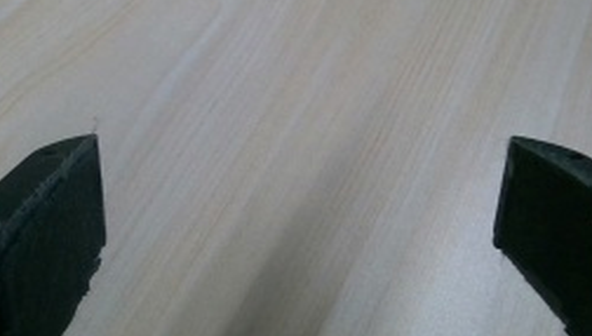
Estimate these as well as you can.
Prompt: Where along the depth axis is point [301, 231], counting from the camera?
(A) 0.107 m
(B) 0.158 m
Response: (B) 0.158 m

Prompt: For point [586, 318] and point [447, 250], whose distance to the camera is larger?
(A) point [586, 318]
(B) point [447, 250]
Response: (B) point [447, 250]

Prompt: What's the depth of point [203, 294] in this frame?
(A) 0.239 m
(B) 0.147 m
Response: (B) 0.147 m

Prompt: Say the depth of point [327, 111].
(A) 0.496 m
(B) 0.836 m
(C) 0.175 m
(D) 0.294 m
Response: (C) 0.175 m

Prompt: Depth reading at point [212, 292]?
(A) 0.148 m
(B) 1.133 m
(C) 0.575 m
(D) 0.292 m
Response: (A) 0.148 m

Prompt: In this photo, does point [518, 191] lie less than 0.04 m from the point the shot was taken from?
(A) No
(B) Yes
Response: (A) No

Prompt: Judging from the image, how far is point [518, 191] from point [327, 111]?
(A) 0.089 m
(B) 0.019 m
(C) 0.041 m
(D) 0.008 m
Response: (A) 0.089 m

